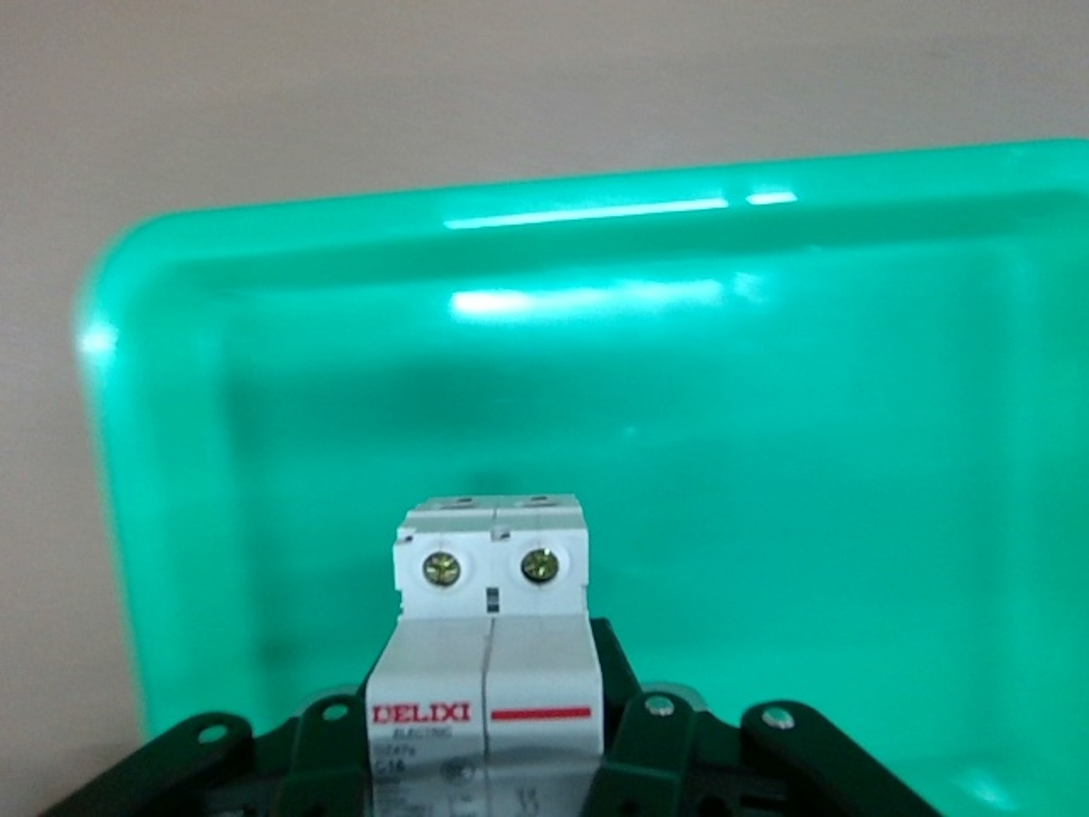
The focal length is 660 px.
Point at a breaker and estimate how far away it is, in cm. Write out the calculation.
Position in the image: (485, 679)
Edge pixels: (382, 656), (596, 656)
Size in pixels = 596 - 382 = 214 px
True size ≈ 3.7 cm
Depth = focal length × true size / size in pixels = 660 × 3.7 / 214 = 11.4 cm
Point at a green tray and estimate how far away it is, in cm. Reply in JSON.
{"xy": [800, 378], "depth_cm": 22.8}
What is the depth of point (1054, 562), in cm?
22.7
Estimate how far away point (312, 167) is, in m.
0.218
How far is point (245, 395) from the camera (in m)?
0.227
